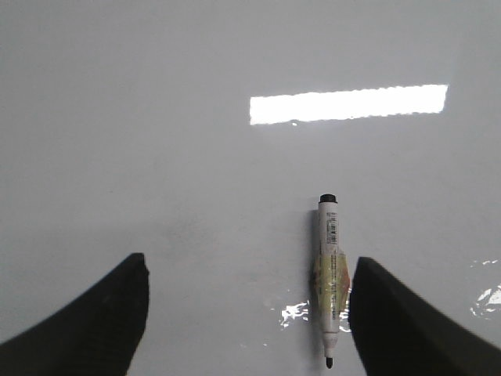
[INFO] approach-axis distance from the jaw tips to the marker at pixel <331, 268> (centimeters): 15.9
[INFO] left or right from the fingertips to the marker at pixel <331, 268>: right
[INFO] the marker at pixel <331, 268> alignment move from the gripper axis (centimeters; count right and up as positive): (6.5, -10.4)
